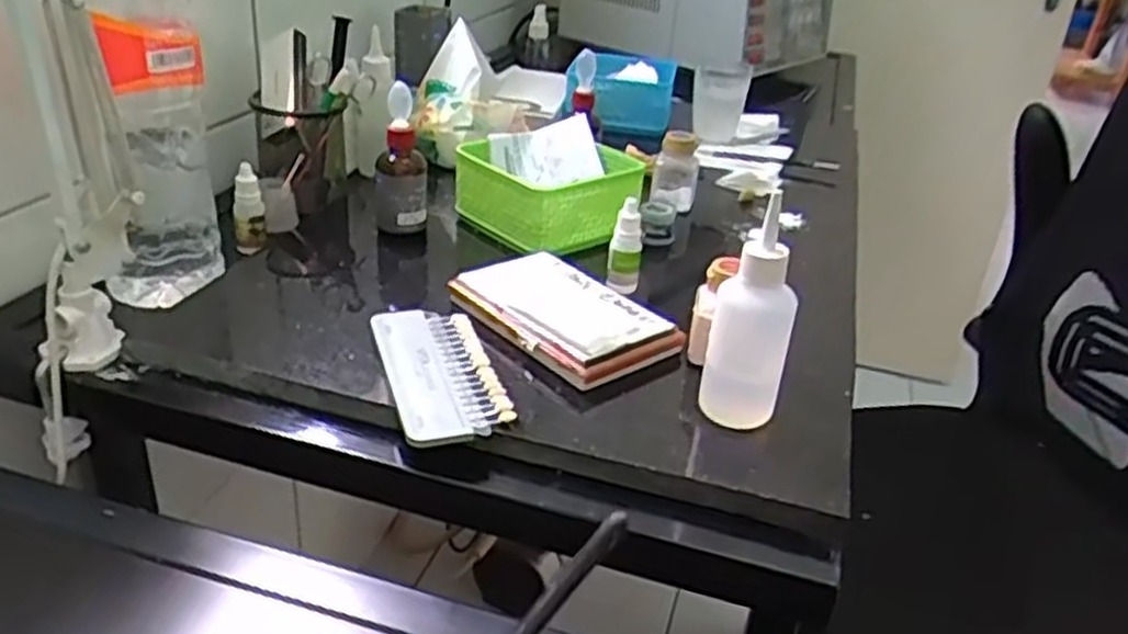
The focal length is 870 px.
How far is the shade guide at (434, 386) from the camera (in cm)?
56.4
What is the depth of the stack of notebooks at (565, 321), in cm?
62.3
